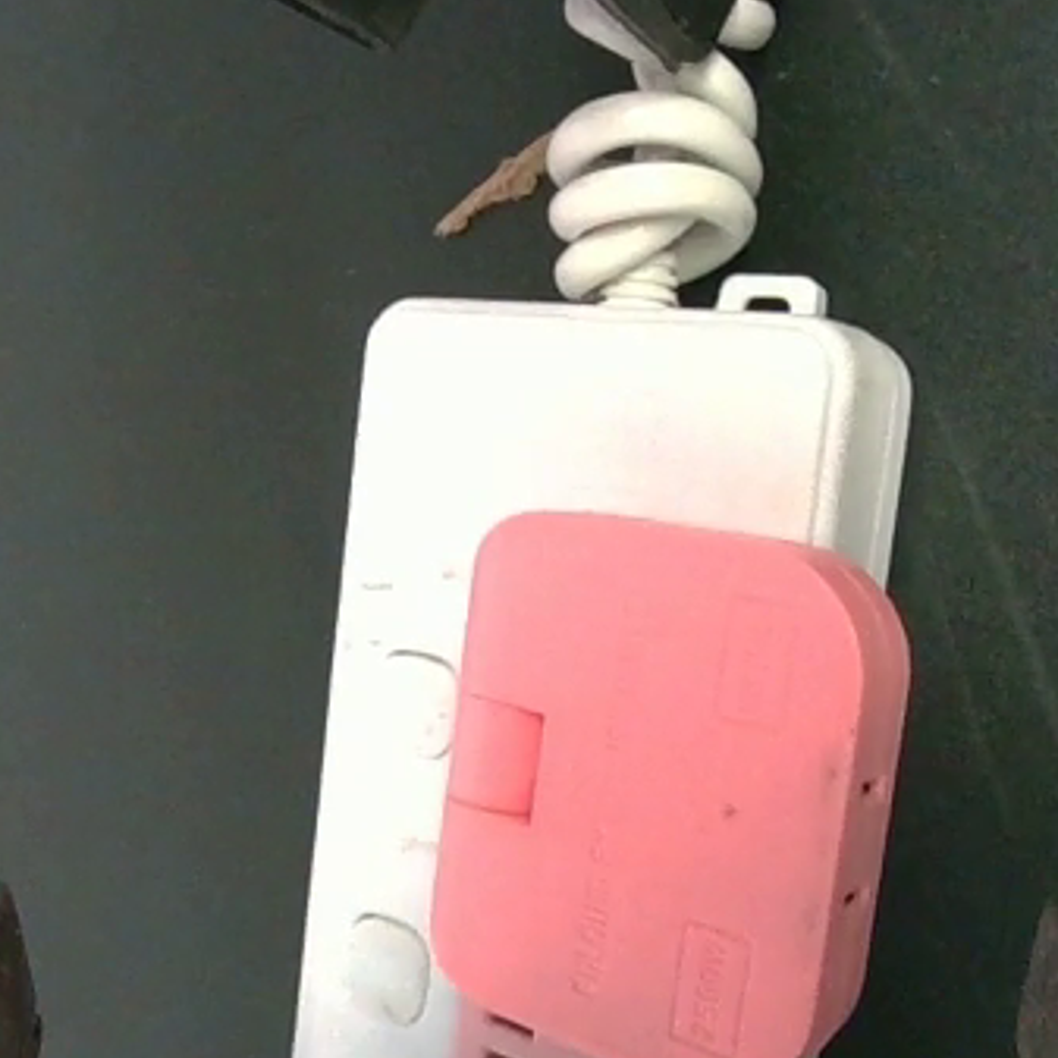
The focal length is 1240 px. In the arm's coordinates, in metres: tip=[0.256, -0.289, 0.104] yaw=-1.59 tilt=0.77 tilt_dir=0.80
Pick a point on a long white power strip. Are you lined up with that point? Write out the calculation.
Long white power strip: pixel (729, 415)
Spot straight below the gripper: (782, 871)
Gap right in the picture ≈ -0.014 m
Gap up in the picture ≈ 0.053 m
Picture right, in the arm's axes = (cos(yaw), sin(yaw)) = (cos(-1.59), sin(-1.59)) = (-0.019, -1.000)
Picture up, in the arm's axes = (-sin(yaw), cos(yaw)) = (1.000, -0.019)
Move = gap right · picture right + gap up · picture up = -0.014 · (-0.019, -1.000) + 0.053 · (1.000, -0.019) = (0.053, 0.013) m
Goal = tip + move = (0.256, -0.289) + (0.053, 0.013) = (0.309, -0.276) m
Distance to move = √(0.053² + 0.013²) = 0.055 m
Lined up (within 0.02 m)? 0.055 ≥ 0.02, so no
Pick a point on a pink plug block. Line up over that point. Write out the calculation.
Pink plug block: pixel (682, 704)
Spot straight below the gripper: (782, 871)
Gap right in the picture ≈ -0.011 m
Gap up in the picture ≈ 0.018 m
Picture right, in the arm's axes = (cos(yaw), sin(yaw)) = (cos(-1.59), sin(-1.59)) = (-0.019, -1.000)
Picture up, in the arm's axes = (-sin(yaw), cos(yaw)) = (1.000, -0.019)
Move = gap right · picture right + gap up · picture up = -0.011 · (-0.019, -1.000) + 0.018 · (1.000, -0.019) = (0.018, 0.011) m
Goal = tip + move = (0.256, -0.289) + (0.018, 0.011) = (0.274, -0.278) m
Distance to move = √(0.018² + 0.011²) = 0.021 m
Lined up already (within 0.02 m)? 0.021 ≥ 0.02, so no
